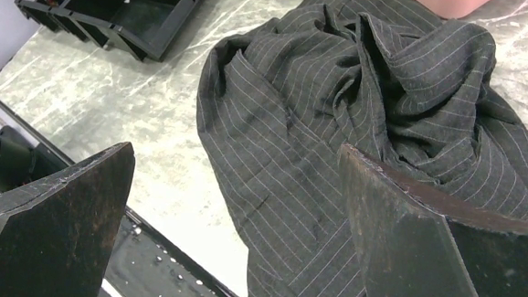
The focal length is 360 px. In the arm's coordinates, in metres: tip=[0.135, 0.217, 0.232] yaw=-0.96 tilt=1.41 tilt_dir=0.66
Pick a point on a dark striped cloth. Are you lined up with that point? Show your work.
Dark striped cloth: pixel (410, 112)
Going straight down, the gripper lands at: (316, 237)
Error right in the image ≈ 0.092 m
Error up in the image ≈ 0.082 m
Image right, in the arm's axes = (cos(yaw), sin(yaw)) = (cos(-0.96), sin(-0.96)) = (0.574, -0.819)
Image up, in the arm's axes = (-sin(yaw), cos(yaw)) = (0.819, 0.574)
Move = error right · image right + error up · image up = 0.092 · (0.574, -0.819) + 0.082 · (0.819, 0.574) = (0.120, -0.028) m
Goal = tip + move = (0.135, 0.217) + (0.120, -0.028) = (0.255, 0.189) m
Distance to move = √(0.120² + (-0.028)²) = 0.123 m
Lined up (within 0.02 m)? 0.123 ≥ 0.02, so no
